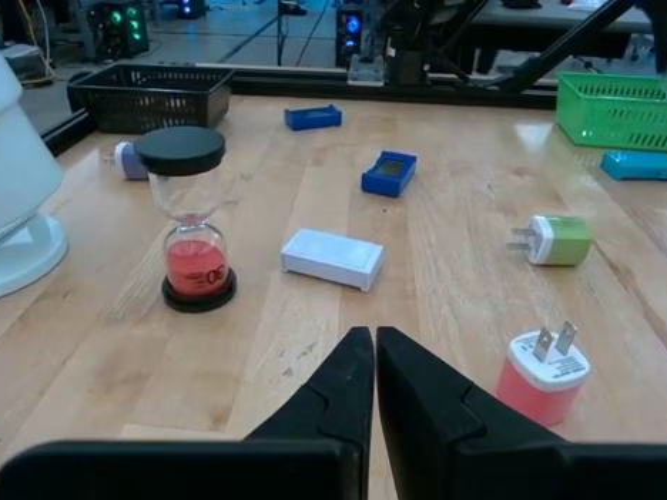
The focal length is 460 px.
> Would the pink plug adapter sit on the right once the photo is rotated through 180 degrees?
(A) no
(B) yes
A
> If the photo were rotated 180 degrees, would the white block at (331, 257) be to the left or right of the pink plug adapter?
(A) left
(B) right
B
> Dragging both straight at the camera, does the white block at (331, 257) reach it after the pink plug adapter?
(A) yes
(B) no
A
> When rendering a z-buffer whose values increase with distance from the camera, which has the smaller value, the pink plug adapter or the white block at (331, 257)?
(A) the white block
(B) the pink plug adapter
B
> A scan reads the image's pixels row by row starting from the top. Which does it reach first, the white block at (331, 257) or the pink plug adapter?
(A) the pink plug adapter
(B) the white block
B
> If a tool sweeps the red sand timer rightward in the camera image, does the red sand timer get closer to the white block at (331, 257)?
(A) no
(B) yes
B
